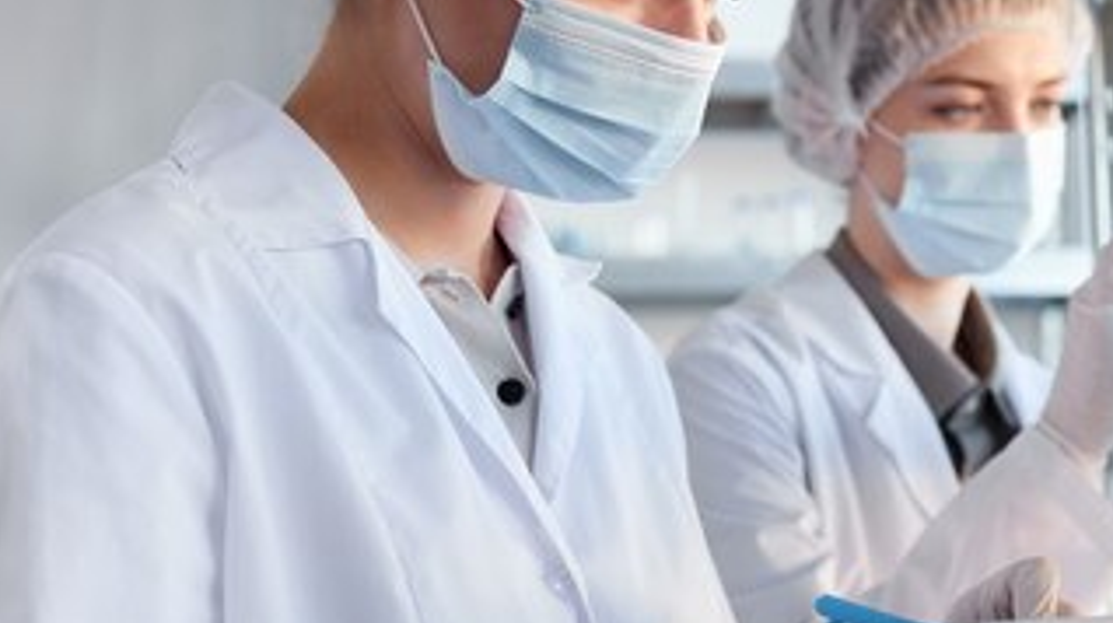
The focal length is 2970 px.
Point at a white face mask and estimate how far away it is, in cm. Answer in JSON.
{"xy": [572, 99], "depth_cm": 140.2}
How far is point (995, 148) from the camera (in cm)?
193.2
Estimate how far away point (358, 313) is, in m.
1.338
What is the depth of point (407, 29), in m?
1.414
